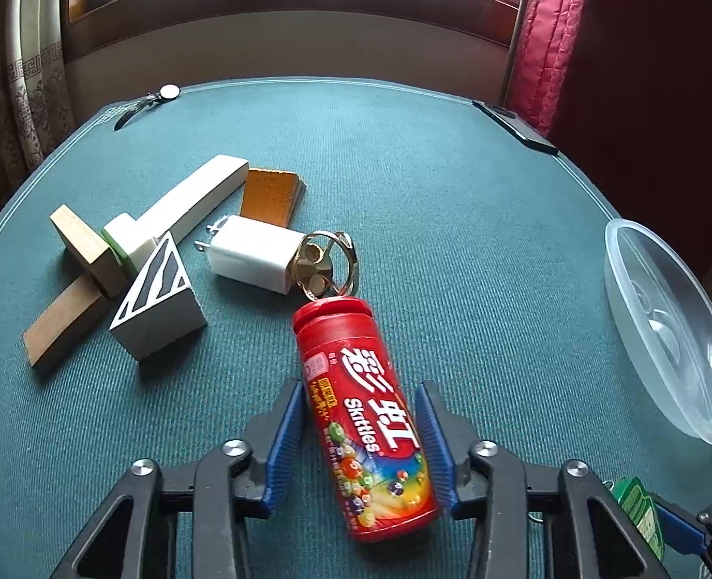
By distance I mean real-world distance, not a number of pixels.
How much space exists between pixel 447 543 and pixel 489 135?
42.1cm

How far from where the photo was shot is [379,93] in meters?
0.39

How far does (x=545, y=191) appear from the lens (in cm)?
28.3

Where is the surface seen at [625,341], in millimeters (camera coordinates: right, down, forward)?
(186, 33, 159)

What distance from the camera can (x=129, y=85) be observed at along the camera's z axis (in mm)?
468

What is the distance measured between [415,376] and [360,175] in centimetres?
16.1

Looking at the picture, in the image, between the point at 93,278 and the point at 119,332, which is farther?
the point at 93,278

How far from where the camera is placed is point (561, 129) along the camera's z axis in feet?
1.37

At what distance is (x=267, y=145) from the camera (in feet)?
0.83

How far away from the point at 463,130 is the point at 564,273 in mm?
234

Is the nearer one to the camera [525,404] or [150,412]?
[150,412]

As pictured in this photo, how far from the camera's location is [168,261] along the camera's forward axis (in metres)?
0.12

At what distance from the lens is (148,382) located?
118 millimetres

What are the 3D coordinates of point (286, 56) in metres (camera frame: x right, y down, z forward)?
(-0.142, -0.478, 0.512)

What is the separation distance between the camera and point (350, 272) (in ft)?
0.47

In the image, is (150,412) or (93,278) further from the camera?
(93,278)

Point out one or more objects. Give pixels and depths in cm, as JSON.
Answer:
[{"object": "long white block", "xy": [192, 201], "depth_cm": 17.1}, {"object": "watch", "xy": [150, 103], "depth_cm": 32.4}, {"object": "phone", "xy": [518, 128], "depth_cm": 38.6}, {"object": "striped triangular block", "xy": [156, 305], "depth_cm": 11.1}, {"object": "white charger", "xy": [253, 259], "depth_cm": 14.3}]

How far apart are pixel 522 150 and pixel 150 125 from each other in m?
0.47
